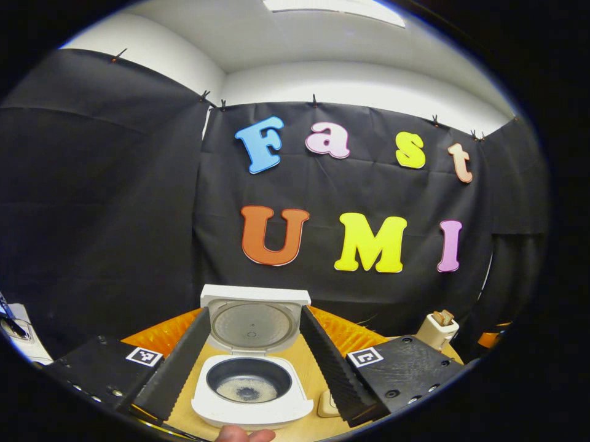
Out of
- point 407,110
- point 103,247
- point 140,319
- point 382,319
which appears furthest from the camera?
point 407,110

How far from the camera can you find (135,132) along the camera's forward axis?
19.80 inches

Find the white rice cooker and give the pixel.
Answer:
(251,407)

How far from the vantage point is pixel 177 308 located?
2.360 feet

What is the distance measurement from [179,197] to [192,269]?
402 millimetres

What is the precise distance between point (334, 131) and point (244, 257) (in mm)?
807

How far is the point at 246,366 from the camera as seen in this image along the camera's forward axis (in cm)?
32.7

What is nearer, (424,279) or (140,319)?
(140,319)

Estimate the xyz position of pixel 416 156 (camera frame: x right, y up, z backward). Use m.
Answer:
(0.639, 0.366, -0.814)

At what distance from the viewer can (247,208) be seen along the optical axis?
0.881 m

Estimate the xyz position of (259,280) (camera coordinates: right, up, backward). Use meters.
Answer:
(-0.152, -0.304, -0.835)

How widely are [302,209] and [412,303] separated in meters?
0.780

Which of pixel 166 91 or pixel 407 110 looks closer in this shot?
pixel 166 91

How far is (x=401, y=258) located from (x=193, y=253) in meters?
0.985

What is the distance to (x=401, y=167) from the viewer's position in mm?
820

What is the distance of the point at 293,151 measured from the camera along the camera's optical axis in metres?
0.881

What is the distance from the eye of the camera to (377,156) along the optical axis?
2.753 feet

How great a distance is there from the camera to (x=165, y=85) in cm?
55.2
